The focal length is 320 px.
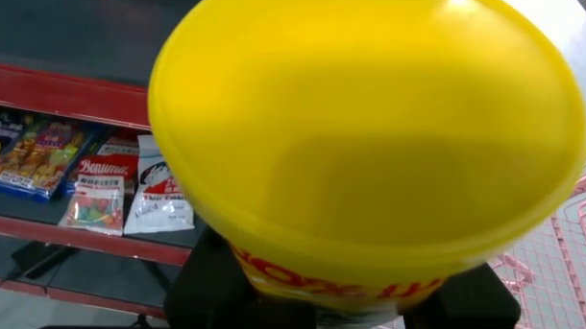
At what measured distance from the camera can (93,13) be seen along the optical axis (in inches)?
14.03

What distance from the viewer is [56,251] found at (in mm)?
958

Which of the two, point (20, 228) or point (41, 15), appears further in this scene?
point (20, 228)

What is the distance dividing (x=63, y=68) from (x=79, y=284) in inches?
35.90

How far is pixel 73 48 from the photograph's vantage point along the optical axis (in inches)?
12.22

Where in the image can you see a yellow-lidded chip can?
(364, 137)

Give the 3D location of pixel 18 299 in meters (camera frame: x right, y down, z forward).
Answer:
(-0.859, 0.424, 0.986)

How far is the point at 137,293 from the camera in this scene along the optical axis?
37.25 inches

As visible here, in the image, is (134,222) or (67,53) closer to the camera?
(67,53)

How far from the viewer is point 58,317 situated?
96.4 cm

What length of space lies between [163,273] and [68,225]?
16.07 inches

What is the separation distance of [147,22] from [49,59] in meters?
0.11

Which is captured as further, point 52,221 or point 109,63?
point 52,221

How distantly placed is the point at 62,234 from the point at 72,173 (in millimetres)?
131

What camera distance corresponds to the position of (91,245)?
652 mm

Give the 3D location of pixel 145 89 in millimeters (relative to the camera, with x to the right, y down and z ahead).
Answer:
(-134, -68, 285)

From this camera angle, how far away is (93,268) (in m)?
0.97

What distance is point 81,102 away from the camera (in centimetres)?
29.5
